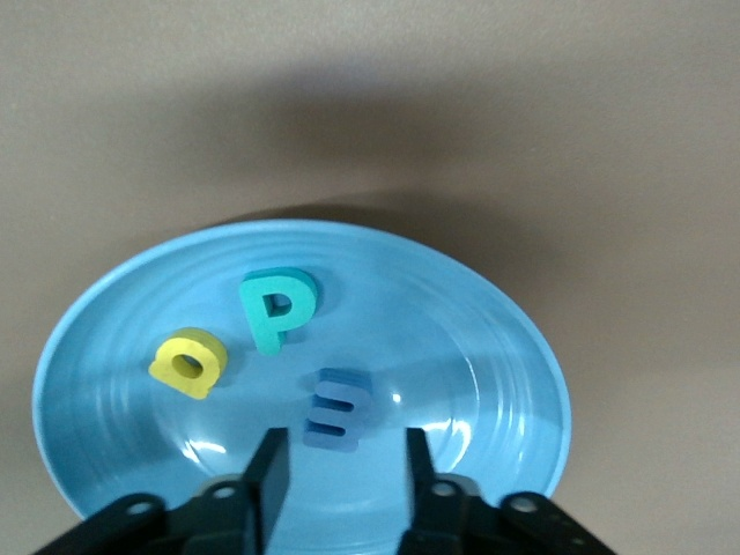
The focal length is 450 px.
Not the pixel distance, the real one: how far is point (217, 123) from point (683, 163), in millimetres? Digits only. -> 153
What's the camera depth reading for the blue plate at (486, 346), in millimetres? Digits only. -> 167
Need depth of point (290, 265) from the camera. (Unit: millimetres) Digits only. -> 154
